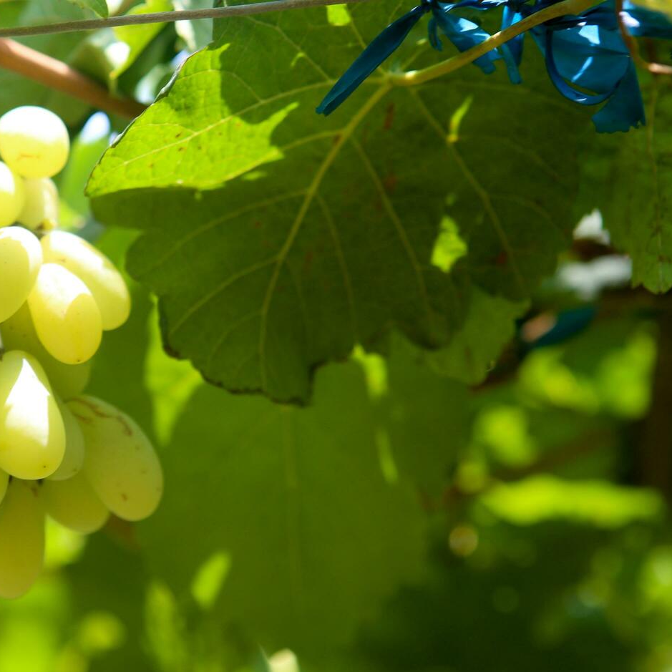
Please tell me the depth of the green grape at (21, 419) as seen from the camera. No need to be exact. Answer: 30 cm
